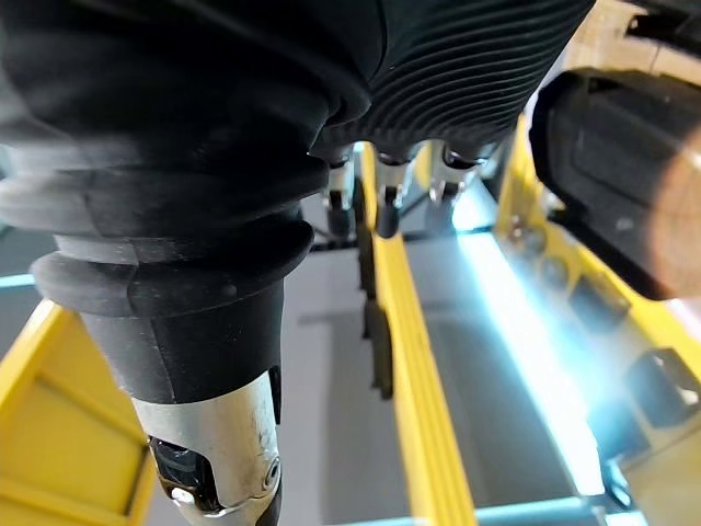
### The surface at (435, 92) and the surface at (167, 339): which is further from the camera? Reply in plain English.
The surface at (435, 92) is further.

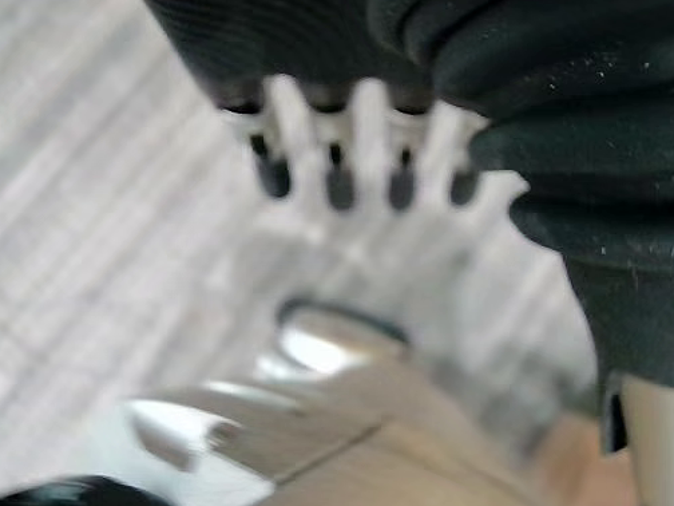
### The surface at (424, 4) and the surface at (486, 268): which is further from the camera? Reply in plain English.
The surface at (486, 268) is further.

